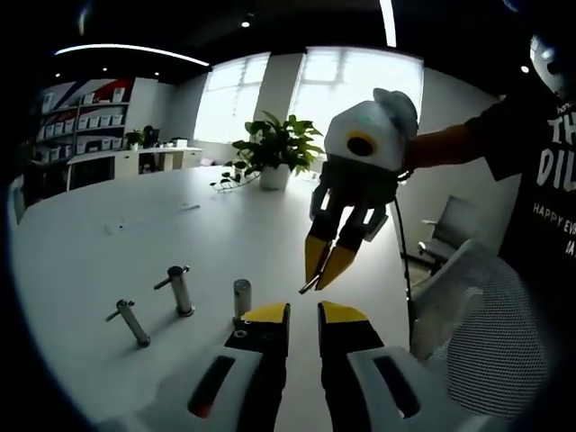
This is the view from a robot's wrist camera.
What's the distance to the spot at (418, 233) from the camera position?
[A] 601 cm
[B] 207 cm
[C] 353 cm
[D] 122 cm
[B] 207 cm

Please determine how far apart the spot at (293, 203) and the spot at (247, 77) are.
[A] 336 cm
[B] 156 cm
[A] 336 cm

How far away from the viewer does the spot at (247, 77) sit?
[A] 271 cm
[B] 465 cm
[A] 271 cm

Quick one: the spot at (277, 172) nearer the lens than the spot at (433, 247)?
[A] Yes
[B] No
[A] Yes

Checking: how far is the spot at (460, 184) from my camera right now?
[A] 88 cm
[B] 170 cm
[B] 170 cm

